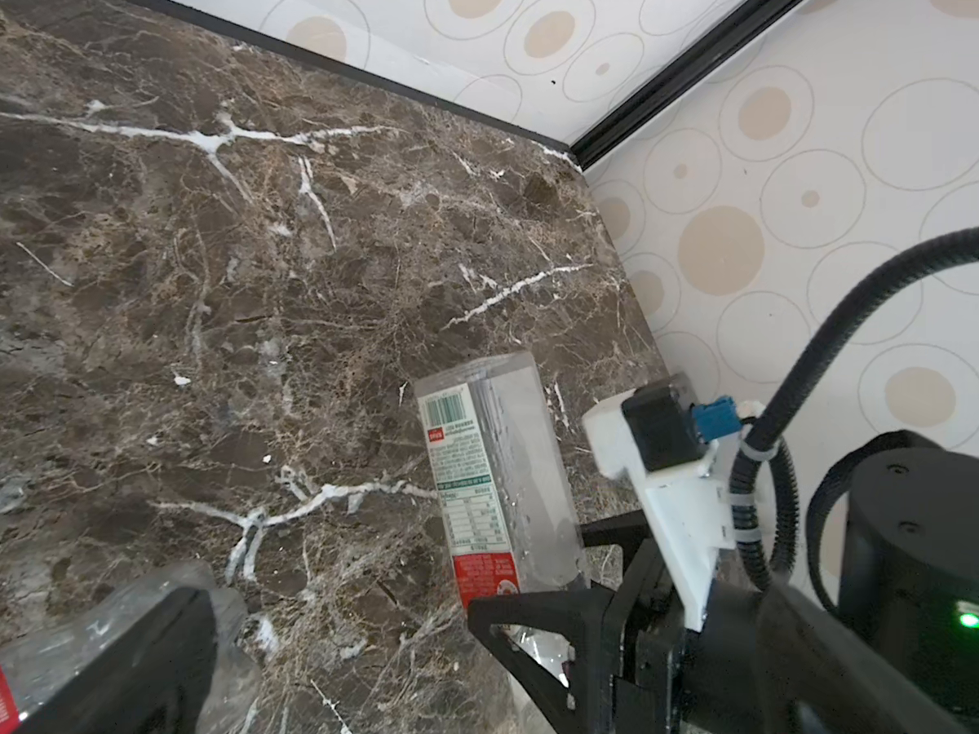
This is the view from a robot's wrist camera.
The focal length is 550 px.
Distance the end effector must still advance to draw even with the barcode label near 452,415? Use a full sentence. Along the gripper's pointing direction, the barcode label near 452,415 lies ahead of the fingertips by 16.5 centimeters.
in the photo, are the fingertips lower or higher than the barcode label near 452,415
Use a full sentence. The fingertips are lower in the photo.
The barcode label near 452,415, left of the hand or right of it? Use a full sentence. Aligning the TCP with the barcode label near 452,415 requires a shift to the left.
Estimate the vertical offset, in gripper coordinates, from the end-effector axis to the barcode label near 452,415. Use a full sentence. The up/down offset of the barcode label near 452,415 from the tool axis, in the end effector's frame, is 8.2 centimeters down.
